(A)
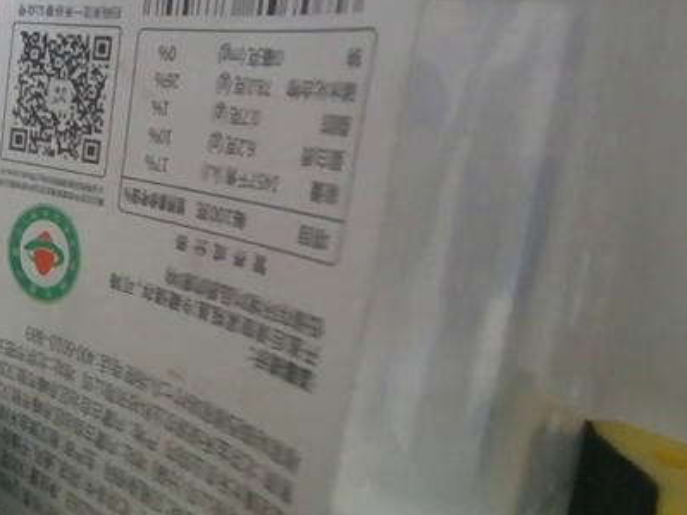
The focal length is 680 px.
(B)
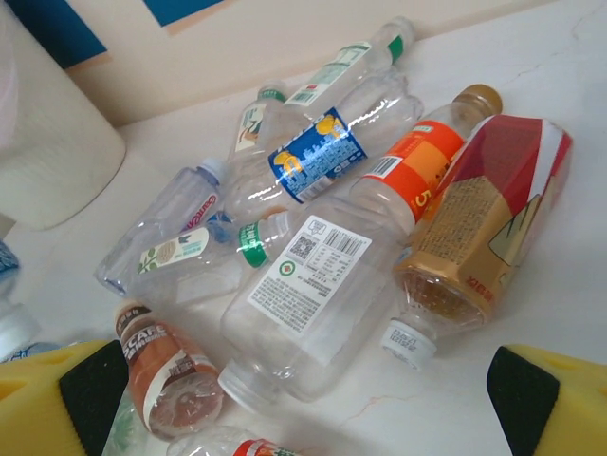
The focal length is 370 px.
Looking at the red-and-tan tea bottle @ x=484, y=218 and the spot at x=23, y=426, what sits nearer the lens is the spot at x=23, y=426.
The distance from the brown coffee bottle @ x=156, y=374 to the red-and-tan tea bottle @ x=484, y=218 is 23.6 centimetres.
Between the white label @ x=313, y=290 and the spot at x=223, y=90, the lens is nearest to the white label @ x=313, y=290.
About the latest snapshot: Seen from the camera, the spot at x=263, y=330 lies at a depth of 25.4 centimetres.
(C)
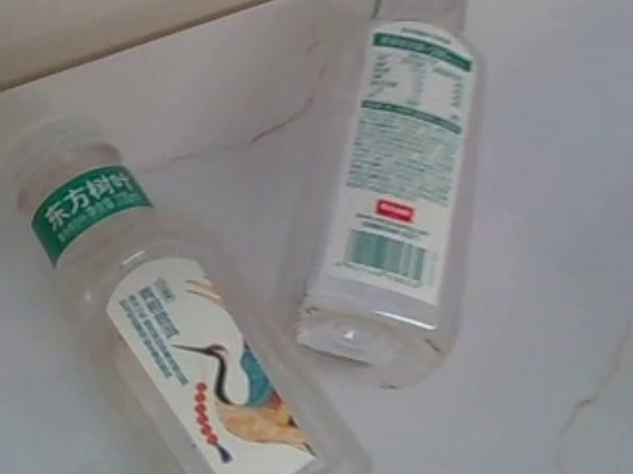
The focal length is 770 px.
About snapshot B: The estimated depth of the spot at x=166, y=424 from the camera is 25.4 centimetres.
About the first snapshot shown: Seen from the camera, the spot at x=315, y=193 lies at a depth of 6.8 centimetres.
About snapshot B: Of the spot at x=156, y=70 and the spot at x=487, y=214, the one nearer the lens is the spot at x=487, y=214.
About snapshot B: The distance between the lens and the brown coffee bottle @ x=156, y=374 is 25.3 centimetres.
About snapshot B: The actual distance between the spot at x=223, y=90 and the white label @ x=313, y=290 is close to 46.3 centimetres.
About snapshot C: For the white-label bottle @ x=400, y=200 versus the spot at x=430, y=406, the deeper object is the spot at x=430, y=406.
